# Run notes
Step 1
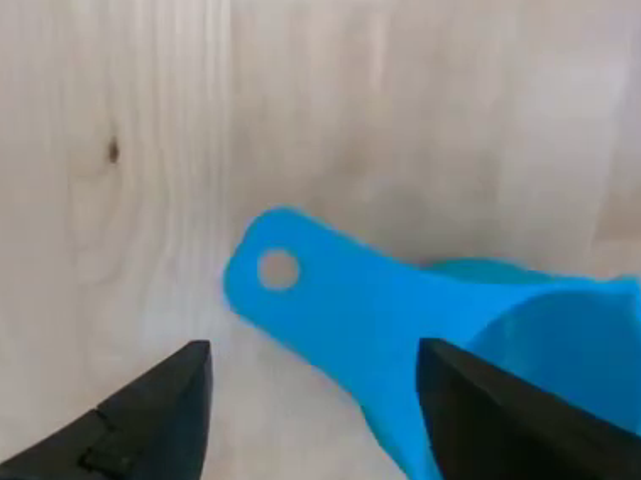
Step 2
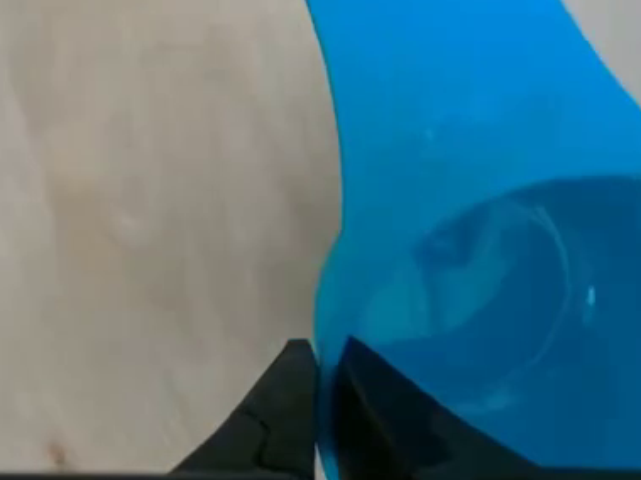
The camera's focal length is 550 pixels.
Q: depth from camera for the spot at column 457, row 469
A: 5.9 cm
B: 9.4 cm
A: A
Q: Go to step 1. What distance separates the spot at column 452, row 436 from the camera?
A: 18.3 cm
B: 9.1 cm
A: B
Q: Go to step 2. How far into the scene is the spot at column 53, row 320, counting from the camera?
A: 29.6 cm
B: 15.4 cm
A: B
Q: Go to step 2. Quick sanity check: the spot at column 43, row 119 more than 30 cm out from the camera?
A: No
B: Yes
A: A
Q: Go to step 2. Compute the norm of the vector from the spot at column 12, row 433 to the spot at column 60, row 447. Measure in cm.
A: 1.6 cm
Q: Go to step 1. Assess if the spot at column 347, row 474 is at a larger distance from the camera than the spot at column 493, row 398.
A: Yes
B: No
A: A
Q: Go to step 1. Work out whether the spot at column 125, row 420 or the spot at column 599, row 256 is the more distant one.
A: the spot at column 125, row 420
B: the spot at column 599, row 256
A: B
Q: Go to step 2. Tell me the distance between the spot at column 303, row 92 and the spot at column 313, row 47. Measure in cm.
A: 1.2 cm
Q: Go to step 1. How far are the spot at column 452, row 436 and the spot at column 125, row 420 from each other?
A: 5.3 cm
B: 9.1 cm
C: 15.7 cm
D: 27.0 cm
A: A
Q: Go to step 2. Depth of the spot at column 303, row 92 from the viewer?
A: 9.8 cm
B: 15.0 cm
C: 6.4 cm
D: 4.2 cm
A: B
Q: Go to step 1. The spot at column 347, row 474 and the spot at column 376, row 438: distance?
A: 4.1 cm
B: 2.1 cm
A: B
